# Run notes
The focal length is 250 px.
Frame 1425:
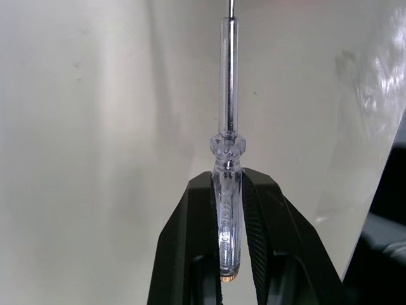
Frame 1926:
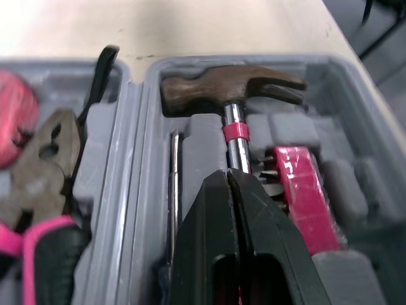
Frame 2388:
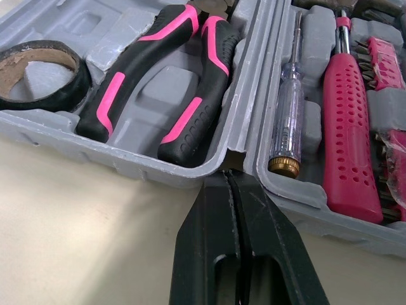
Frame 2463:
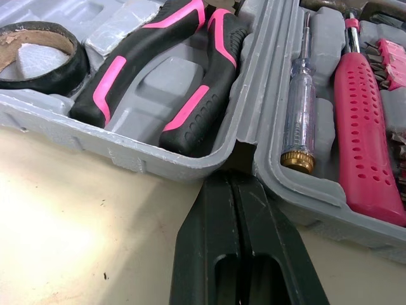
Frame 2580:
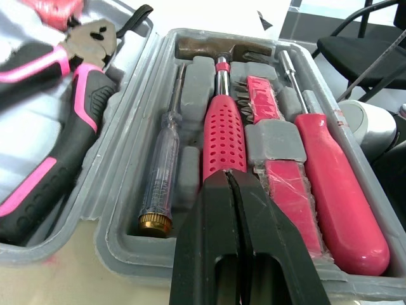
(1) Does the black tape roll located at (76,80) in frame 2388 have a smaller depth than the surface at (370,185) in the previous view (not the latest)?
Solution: no
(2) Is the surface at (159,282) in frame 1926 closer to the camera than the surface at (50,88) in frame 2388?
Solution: yes
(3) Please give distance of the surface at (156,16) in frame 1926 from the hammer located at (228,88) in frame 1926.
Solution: about 0.099m
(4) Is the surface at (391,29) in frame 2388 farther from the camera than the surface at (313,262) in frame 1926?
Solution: yes
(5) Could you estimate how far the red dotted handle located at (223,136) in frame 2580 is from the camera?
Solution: about 0.121m
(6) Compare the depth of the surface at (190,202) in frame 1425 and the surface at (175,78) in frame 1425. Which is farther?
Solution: the surface at (175,78) in frame 1425
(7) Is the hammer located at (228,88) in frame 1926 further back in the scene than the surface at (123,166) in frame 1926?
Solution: yes
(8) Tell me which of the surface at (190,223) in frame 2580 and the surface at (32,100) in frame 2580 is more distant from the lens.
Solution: the surface at (32,100) in frame 2580
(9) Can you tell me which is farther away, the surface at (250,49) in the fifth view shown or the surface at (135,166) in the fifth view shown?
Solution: the surface at (250,49) in the fifth view shown
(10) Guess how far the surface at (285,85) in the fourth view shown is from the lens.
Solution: about 0.101m
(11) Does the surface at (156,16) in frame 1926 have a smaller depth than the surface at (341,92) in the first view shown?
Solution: no
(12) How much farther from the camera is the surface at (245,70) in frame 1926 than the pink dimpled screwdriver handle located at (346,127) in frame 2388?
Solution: 0.023m
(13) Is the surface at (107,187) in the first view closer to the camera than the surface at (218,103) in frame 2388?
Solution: no
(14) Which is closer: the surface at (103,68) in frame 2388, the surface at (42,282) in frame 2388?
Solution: the surface at (42,282) in frame 2388
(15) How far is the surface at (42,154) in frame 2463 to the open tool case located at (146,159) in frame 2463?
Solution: about 0.052m
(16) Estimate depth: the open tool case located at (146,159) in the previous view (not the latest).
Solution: about 0.082m
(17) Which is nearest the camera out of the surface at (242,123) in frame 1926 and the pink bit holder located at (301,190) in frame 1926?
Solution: the pink bit holder located at (301,190) in frame 1926
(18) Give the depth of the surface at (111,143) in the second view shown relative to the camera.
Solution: about 0.104m
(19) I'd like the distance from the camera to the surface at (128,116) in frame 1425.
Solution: about 0.126m
